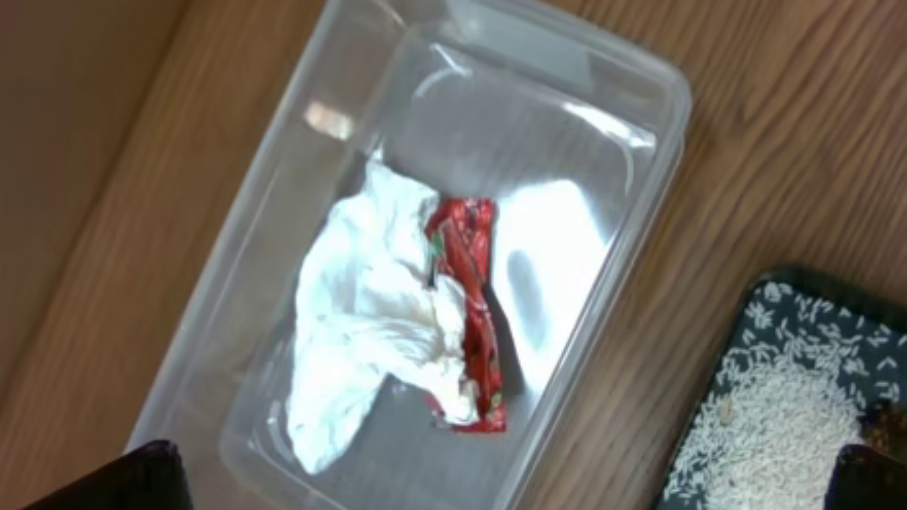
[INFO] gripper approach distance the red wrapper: 11.4 in.
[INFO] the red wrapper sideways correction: Left: 1.2 in.
